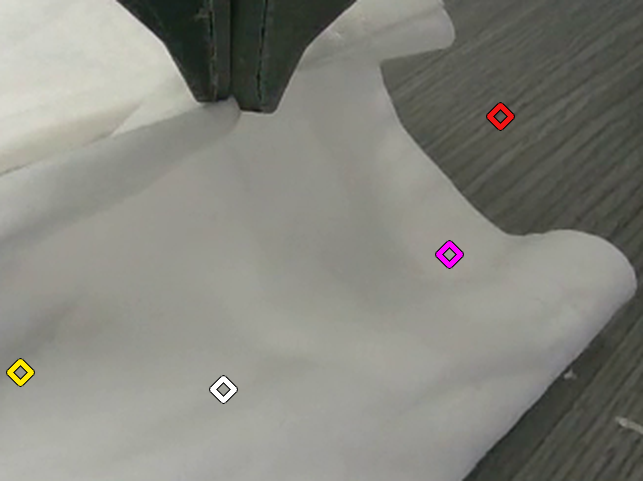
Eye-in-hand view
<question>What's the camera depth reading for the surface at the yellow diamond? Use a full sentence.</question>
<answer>The distance from the camera to the surface at the yellow diamond is 15.6 cm.</answer>
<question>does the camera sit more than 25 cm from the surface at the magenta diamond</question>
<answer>No.</answer>
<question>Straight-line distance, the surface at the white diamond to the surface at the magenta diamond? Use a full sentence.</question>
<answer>Between the surface at the white diamond and the surface at the magenta diamond, the distance is 6.5 cm.</answer>
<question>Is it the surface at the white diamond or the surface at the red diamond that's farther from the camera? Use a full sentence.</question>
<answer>Given the surface at the white diamond and the surface at the red diamond, the farther one from the lens is the surface at the red diamond.</answer>
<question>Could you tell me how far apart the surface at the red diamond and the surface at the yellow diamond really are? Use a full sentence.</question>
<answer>The actual distance between the surface at the red diamond and the surface at the yellow diamond is close to 15.6 cm.</answer>
